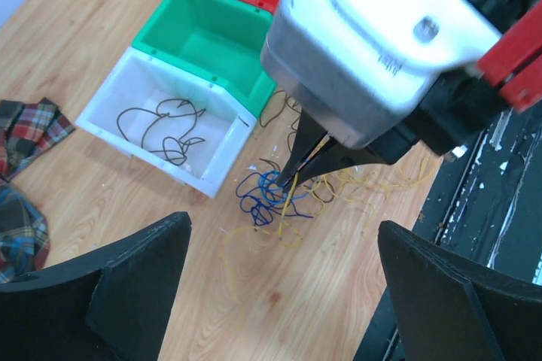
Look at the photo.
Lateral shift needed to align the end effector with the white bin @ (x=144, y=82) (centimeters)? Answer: Left: 19.9 cm
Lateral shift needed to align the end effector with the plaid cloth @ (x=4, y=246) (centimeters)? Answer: Left: 35.1 cm
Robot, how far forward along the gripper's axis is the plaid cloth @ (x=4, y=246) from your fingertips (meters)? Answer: Roughly 0.110 m
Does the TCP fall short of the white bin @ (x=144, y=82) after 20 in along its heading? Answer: No
